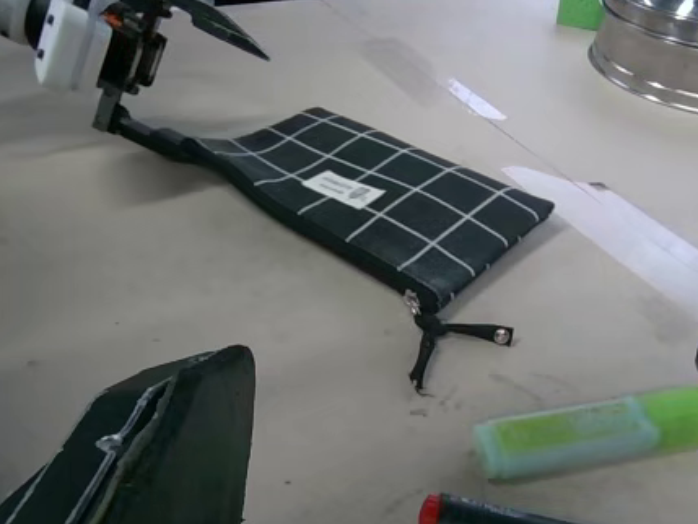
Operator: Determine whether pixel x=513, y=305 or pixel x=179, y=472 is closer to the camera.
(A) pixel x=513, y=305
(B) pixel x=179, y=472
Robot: (B)
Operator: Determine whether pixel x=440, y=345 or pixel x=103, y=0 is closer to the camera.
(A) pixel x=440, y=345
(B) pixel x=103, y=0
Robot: (A)
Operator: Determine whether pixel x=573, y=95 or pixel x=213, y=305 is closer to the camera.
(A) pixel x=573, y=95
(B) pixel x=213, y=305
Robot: (B)
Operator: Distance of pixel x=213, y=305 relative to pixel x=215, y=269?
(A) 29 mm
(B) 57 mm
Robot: (A)
